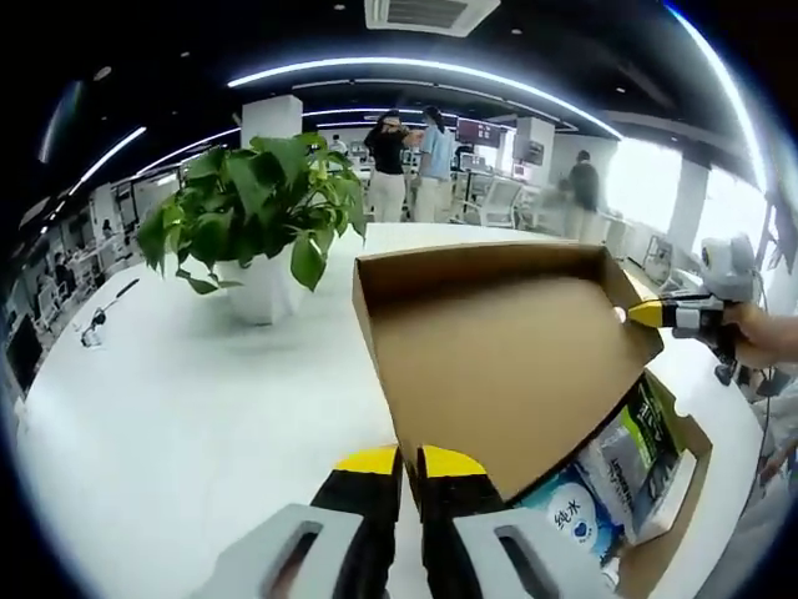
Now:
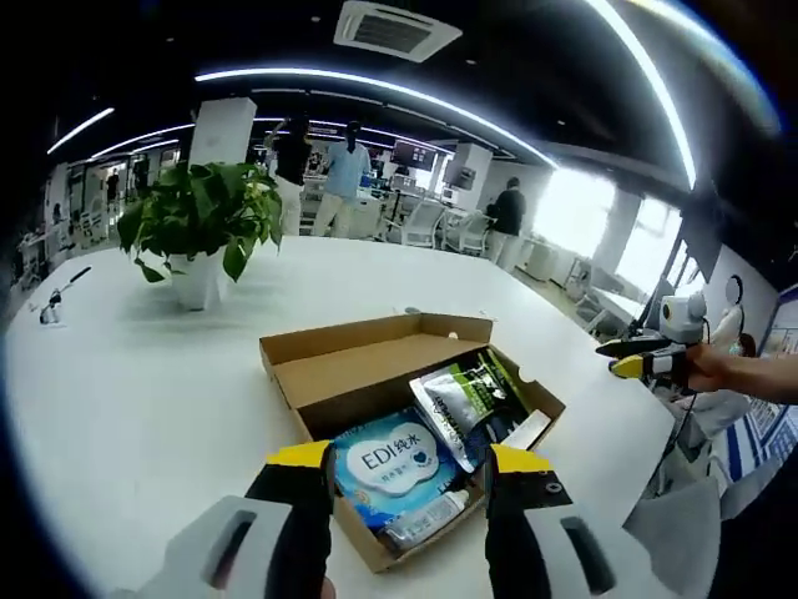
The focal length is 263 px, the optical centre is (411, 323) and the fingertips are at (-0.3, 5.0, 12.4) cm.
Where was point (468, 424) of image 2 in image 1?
[637, 483]
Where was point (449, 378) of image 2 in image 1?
[622, 429]
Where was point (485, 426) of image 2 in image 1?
[649, 480]
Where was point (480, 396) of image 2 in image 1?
[646, 443]
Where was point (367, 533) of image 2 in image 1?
out of view
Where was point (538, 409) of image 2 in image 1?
[687, 449]
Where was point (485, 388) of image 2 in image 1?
[649, 431]
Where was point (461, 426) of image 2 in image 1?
[631, 487]
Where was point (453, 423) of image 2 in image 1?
[623, 484]
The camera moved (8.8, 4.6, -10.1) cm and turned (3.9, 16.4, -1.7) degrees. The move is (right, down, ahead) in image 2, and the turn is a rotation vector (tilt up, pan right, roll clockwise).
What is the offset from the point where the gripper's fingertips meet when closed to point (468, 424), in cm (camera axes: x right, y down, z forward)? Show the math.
In image 1: (637, 483)
Lens distortion: too large to triangulate
Depth ≈ 27.3 cm
Right of the camera ≈ 6.3 cm
Down from the camera ≈ 11.2 cm
From the fingertips = (right, down, depth) - fingertips = (6.3, 11.2, 27.3) - (-0.3, 5.0, 12.4) = (6.6, 6.2, 14.9) cm
Between the fingers? no
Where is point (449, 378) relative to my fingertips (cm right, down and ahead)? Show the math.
In image 1: (622, 429)
Lens distortion: too large to triangulate
Depth ≈ 30.4 cm
Right of the camera ≈ 4.5 cm
Down from the camera ≈ 6.5 cm
From the fingertips = (right, down, depth) - fingertips = (4.5, 6.5, 30.4) - (-0.3, 5.0, 12.4) = (4.8, 1.5, 18.0) cm
Between the fingers? no
